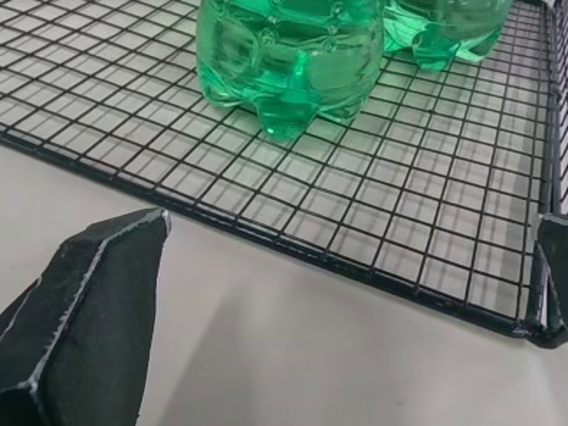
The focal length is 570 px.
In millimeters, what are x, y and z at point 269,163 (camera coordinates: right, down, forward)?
(-5, -17, 192)

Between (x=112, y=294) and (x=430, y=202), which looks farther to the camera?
(x=430, y=202)

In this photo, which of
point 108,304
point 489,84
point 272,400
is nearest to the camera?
point 108,304

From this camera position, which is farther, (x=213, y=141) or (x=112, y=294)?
(x=213, y=141)

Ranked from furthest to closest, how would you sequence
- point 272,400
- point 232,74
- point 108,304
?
point 232,74, point 272,400, point 108,304

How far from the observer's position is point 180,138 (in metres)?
0.192

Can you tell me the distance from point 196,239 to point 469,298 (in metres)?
0.079

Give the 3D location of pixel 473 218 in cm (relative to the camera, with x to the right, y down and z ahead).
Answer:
(6.4, 0.2, 18.9)

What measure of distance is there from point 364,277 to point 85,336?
102 millimetres

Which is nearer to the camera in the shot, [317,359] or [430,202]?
[317,359]

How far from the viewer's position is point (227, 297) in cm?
14.9

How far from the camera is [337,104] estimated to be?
0.195 m

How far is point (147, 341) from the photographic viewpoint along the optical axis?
0.093 metres

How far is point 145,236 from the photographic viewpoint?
0.090 meters

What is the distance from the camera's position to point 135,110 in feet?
0.652

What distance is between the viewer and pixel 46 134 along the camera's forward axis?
0.180m

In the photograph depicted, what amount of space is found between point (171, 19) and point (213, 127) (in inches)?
3.31

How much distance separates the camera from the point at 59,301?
0.069 metres

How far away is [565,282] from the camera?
93mm

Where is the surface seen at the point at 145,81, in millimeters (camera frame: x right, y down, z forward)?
(-52, -50, 213)

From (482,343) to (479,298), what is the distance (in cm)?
1.5

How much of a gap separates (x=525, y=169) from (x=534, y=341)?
83mm

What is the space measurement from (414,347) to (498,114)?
13.7cm
